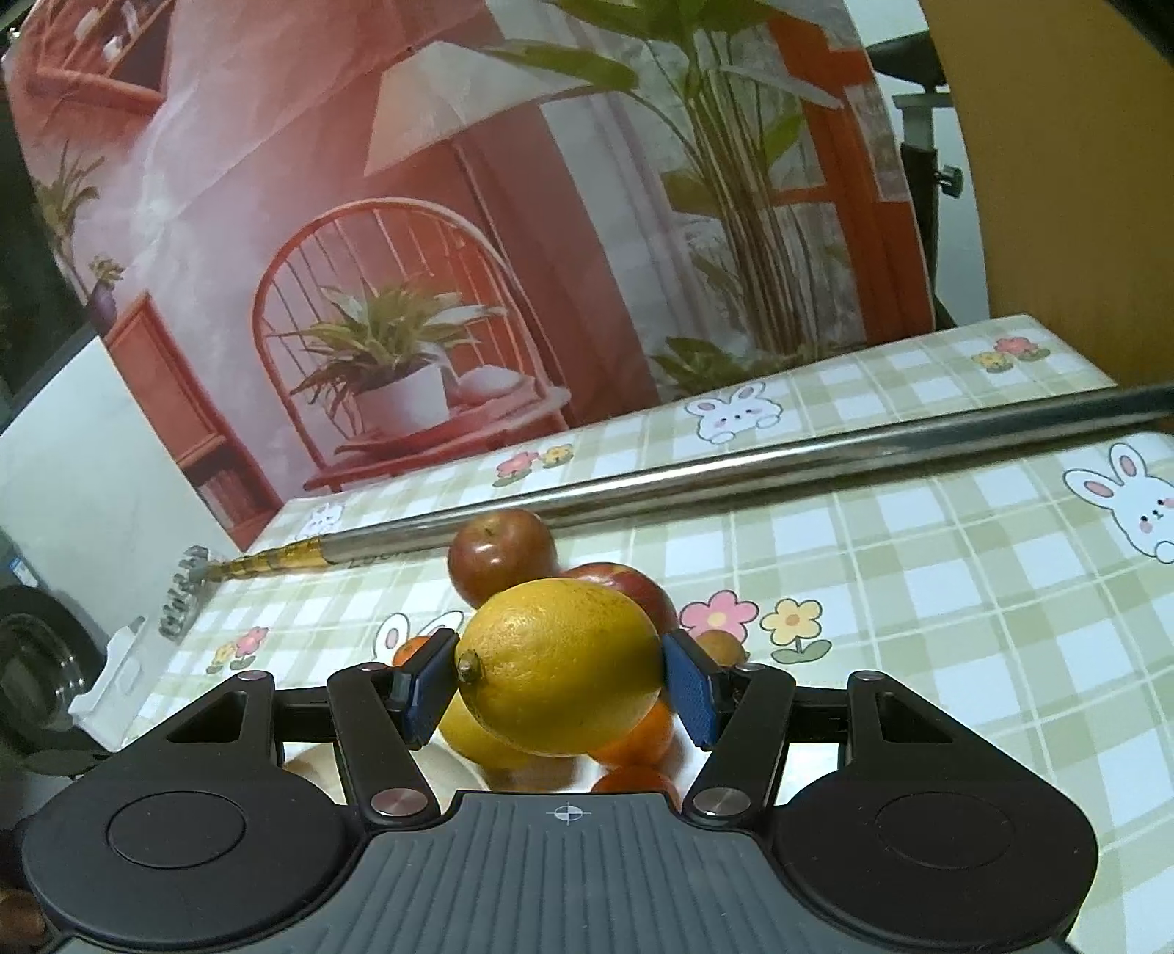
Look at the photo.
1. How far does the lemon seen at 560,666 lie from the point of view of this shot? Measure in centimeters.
12.6
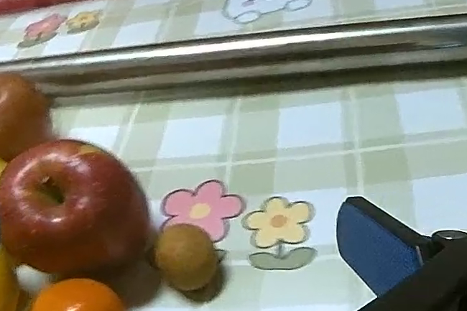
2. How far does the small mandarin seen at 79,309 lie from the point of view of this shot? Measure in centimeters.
19.1
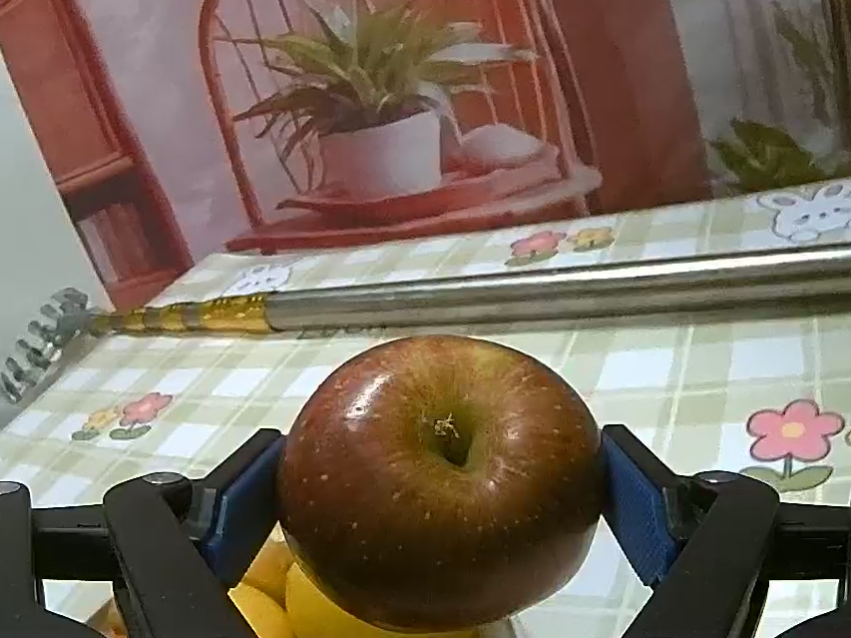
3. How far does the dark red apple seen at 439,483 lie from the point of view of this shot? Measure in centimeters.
11.6
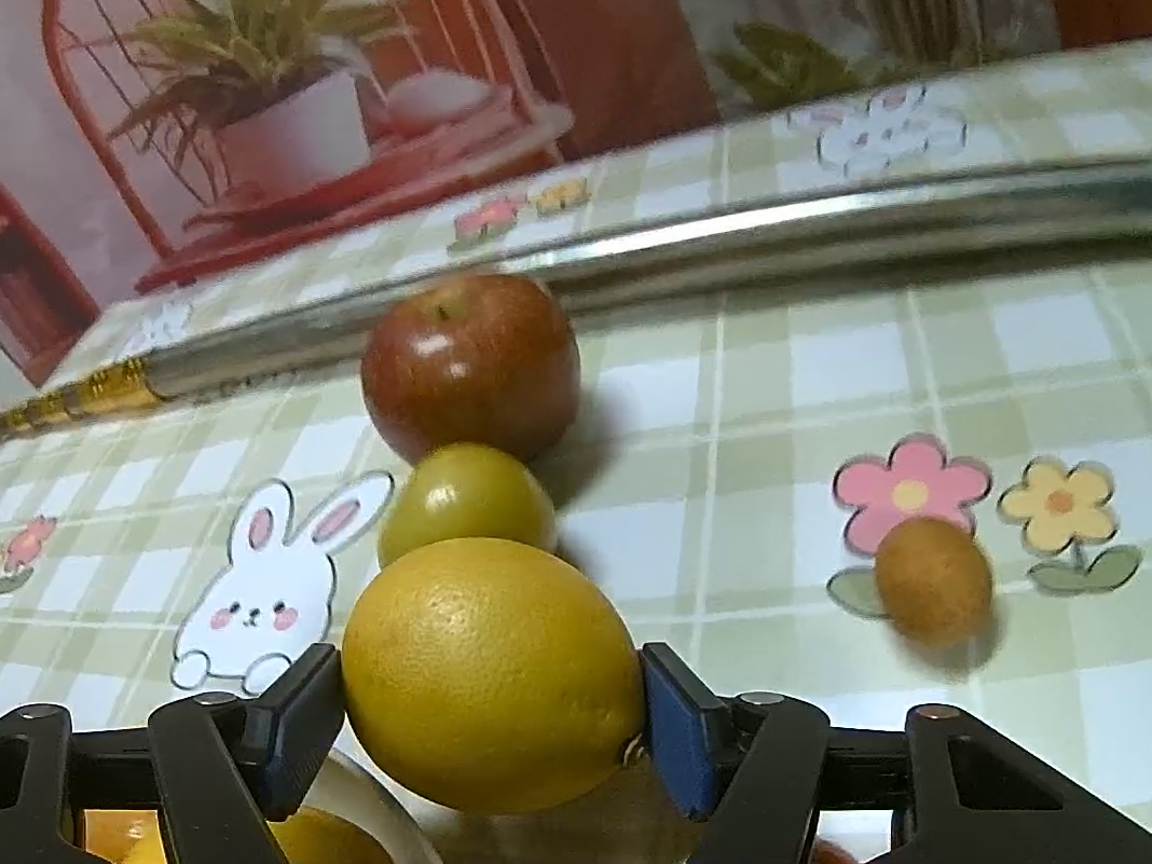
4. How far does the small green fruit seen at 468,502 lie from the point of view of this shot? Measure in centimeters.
19.8
